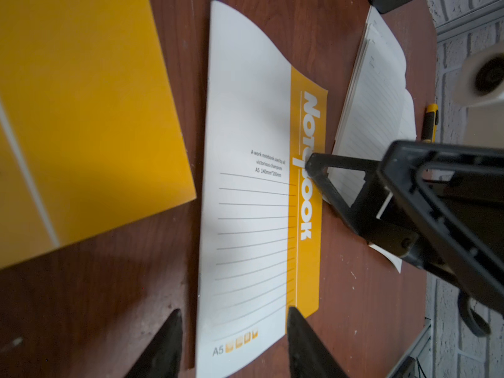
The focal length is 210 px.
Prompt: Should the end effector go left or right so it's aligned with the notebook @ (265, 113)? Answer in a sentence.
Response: Relative to the gripper, the notebook @ (265, 113) is on the right.

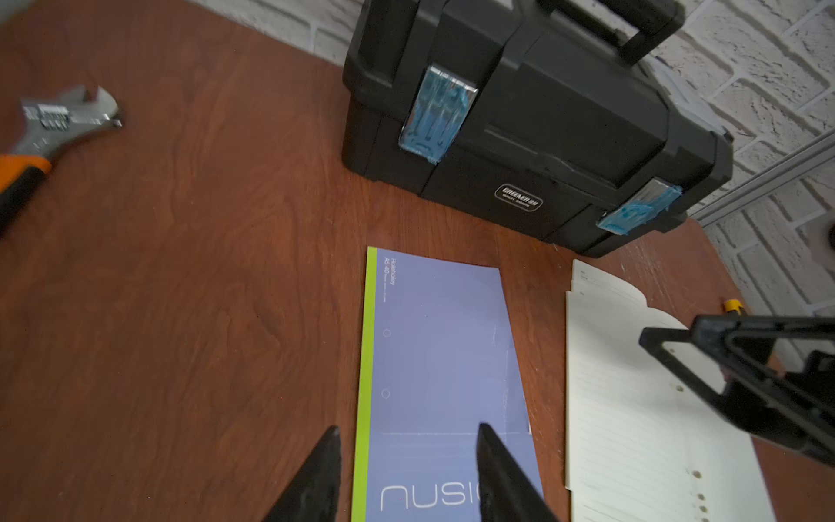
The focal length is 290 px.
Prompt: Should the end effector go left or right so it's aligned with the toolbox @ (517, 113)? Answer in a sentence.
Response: Relative to the gripper, the toolbox @ (517, 113) is on the right.

